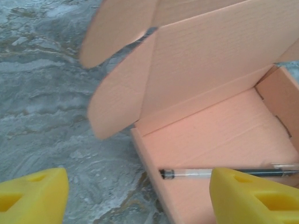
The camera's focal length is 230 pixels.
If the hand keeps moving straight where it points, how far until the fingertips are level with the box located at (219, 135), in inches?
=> 4.5
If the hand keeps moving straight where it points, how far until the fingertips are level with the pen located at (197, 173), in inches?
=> 3.3
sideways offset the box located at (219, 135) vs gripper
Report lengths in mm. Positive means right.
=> 80
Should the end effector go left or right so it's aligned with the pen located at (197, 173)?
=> right
